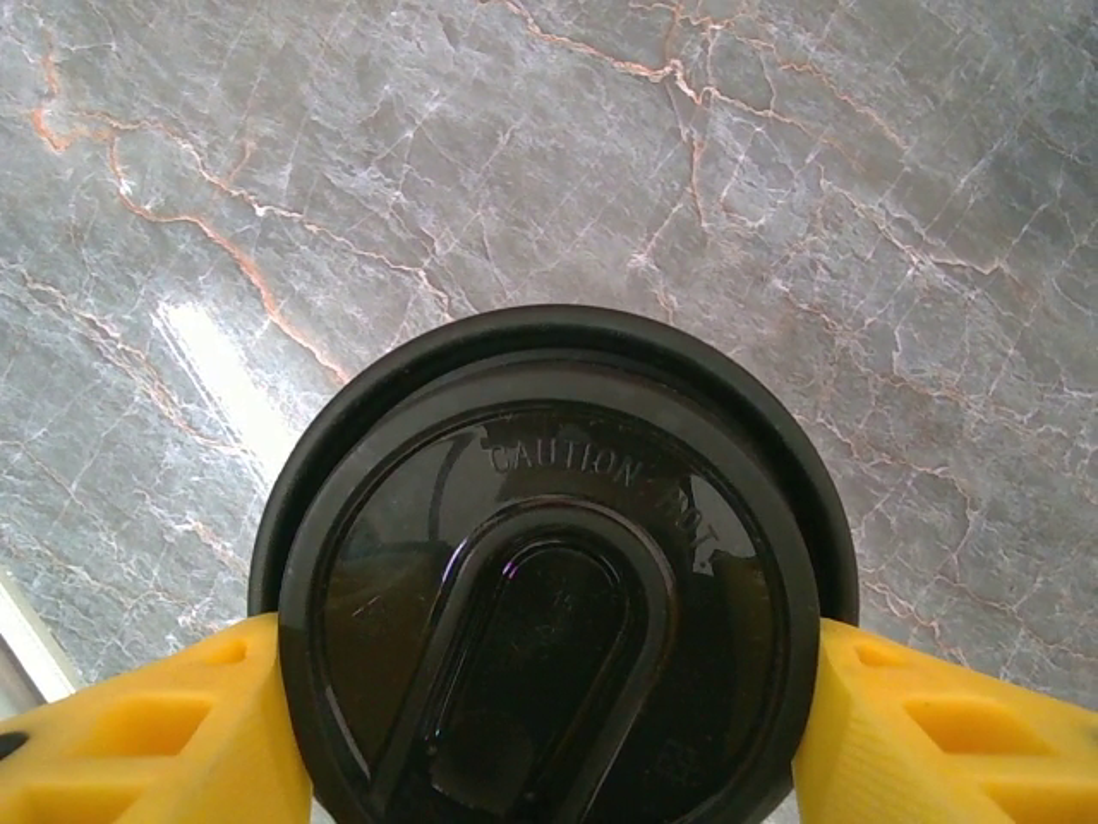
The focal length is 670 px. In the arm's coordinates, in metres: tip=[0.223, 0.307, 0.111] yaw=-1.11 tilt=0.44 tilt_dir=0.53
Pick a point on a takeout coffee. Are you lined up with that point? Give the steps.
Takeout coffee: at (553, 593)
Going straight down, the gripper lands at: (558, 658)
Error right in the picture ≈ -0.001 m
Error up in the picture ≈ 0.012 m
Picture right, in the arm's axes = (cos(yaw), sin(yaw)) = (cos(-1.11), sin(-1.11)) = (0.445, -0.896)
Picture up, in the arm's axes = (-sin(yaw), cos(yaw)) = (0.896, 0.445)
Move = error right · picture right + error up · picture up = -0.001 · (0.445, -0.896) + 0.012 · (0.896, 0.445) = (0.010, 0.006) m
Goal = tip + move = (0.223, 0.307) + (0.010, 0.006) = (0.233, 0.313) m
Distance to move = √(0.010² + 0.006²) = 0.012 m
Lined up (within 0.02 m)? 0.012 < 0.02, so yes
